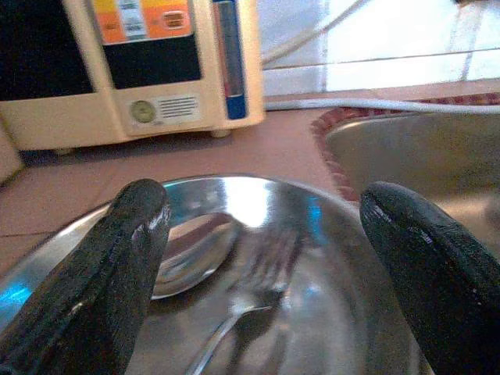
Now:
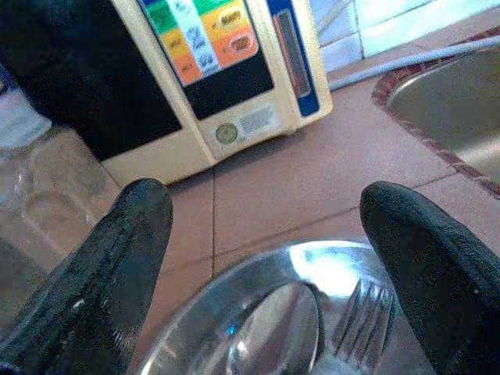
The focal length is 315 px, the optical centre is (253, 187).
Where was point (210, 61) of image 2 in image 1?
[138, 28]
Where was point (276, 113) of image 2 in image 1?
[201, 107]
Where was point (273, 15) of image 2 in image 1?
[214, 1]
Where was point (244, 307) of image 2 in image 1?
hidden
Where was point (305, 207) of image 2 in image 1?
hidden
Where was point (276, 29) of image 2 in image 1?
[214, 16]
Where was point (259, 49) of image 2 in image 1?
[193, 33]
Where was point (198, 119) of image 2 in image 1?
[115, 86]
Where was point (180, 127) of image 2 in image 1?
[93, 90]
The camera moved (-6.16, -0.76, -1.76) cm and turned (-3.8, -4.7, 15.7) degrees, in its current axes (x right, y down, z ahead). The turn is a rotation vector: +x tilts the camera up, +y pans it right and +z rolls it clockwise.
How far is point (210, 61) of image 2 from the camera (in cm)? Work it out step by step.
Match in image 1: (138, 28)
Lens distortion: small
Corrected for the turn = (138, 28) rotated by (3.8, 4.7, -15.7) degrees = (122, 41)
Disparity in x = 122 - 210 = -88 px
Pixels from centre = 122 - 253 = -131 px
Depth = (focal length × move right - pixels from centre × move ahead) / disparity = (315 × (-6.16) - (-131) × (-1.76)) / (-88) = (-1940.4 - 230.56) / (-88) = -2170.96 / (-88) = 24.7 cm
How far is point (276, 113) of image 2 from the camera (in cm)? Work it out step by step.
Match in image 1: (201, 107)
Lens distortion: small
Corrected for the turn = (201, 107) rotated by (3.8, 4.7, -15.7) degrees = (204, 100)
Disparity in x = 204 - 276 = -72 px
Pixels from centre = 204 - 253 = -49 px
Depth = (focal length × move right - pixels from centre × move ahead) / disparity = (315 × (-6.16) - (-49) × (-1.76)) / (-72) = (-1940.4 - 86.24) / (-72) = -2026.64 / (-72) = 28.1 cm
